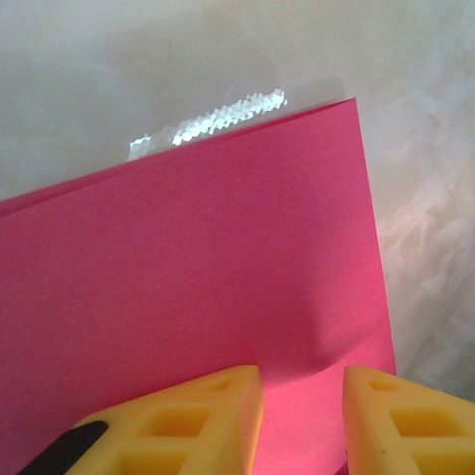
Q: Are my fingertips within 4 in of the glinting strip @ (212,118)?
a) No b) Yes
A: b
